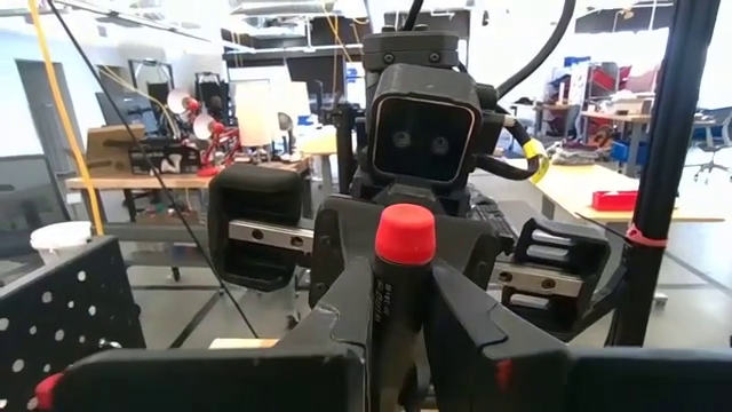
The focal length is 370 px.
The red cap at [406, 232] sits 8.3 cm from the camera.
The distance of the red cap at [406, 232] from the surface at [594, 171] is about 334.0 cm.
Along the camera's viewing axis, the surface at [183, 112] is 189.2 cm out.
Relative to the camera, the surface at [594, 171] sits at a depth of 290.0 cm.
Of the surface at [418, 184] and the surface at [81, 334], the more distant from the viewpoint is the surface at [81, 334].
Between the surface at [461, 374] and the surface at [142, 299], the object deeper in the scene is the surface at [142, 299].
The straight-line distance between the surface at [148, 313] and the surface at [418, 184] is 293.0 cm.
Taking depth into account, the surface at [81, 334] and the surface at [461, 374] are 26.1 cm apart.
